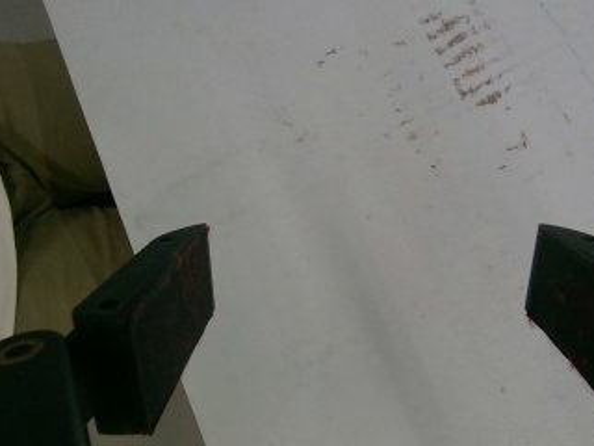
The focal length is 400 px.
Comparing the spot at (x=537, y=34) with the spot at (x=73, y=132), the object at greater depth is the spot at (x=73, y=132).
For the spot at (x=90, y=69) versus the spot at (x=466, y=78), the deeper object is the spot at (x=90, y=69).
From the viewpoint of this photo, the spot at (x=305, y=171) is 22.9 cm away.
The picture puts the spot at (x=470, y=97) at a depth of 22.3 cm.
The picture puts the spot at (x=578, y=125) at a depth of 21.0 cm.
